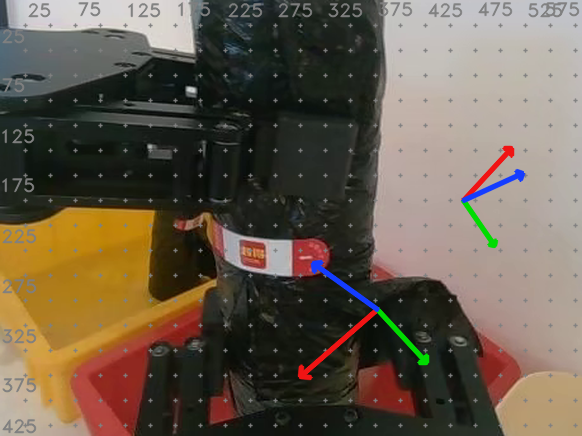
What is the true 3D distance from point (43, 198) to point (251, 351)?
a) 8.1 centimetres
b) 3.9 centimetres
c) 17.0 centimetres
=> a)
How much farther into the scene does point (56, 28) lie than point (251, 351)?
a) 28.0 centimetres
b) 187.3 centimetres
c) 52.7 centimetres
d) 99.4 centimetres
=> c)
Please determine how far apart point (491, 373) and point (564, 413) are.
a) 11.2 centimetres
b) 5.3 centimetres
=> b)
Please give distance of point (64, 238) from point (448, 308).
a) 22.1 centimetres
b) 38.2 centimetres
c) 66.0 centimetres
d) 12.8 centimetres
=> b)
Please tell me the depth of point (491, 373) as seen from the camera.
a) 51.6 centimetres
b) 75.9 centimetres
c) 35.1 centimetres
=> c)
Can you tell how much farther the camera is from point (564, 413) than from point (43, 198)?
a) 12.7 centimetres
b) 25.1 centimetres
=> b)
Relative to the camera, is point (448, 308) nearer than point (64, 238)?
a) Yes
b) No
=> a)
